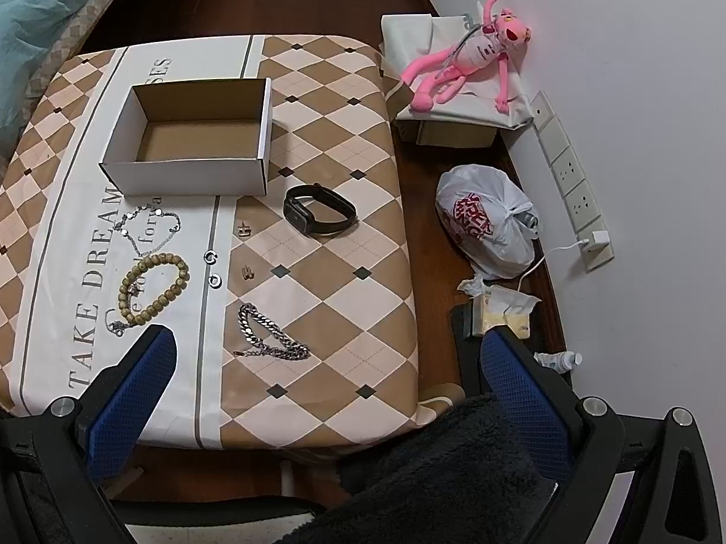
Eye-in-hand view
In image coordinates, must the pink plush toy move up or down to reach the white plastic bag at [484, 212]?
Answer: Down.
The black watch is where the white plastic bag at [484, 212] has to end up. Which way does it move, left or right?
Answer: Left.
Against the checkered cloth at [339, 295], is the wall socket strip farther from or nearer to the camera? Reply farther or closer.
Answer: Farther.
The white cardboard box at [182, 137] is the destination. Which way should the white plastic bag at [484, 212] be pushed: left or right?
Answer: Left.
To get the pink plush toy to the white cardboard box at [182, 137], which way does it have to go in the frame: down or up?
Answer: Down.
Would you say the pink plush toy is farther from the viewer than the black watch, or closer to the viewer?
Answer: Farther.
